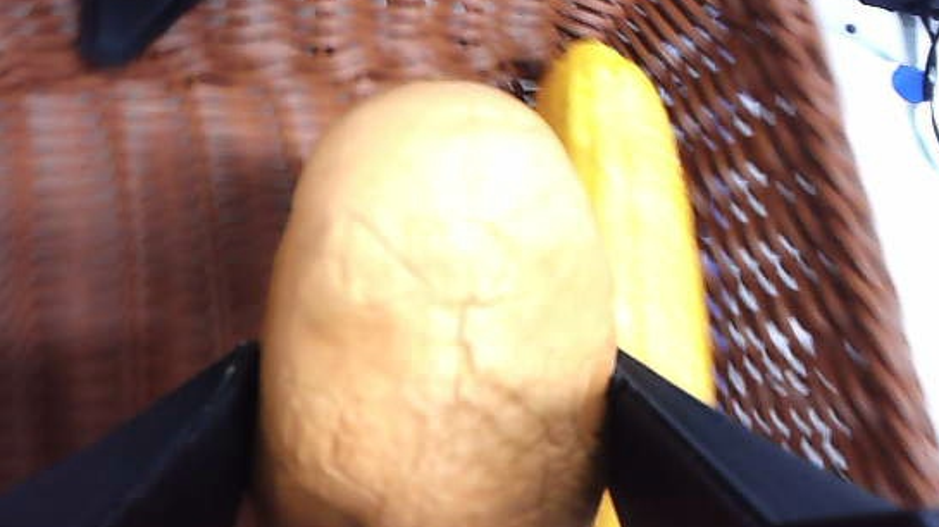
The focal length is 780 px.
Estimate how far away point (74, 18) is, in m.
0.212
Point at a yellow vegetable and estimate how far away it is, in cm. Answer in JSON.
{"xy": [636, 210], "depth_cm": 19.8}
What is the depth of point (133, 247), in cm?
21.1
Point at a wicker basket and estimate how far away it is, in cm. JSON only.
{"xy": [35, 228], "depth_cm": 20.9}
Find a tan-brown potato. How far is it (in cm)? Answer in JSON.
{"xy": [438, 347], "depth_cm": 9.8}
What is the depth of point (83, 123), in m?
0.223
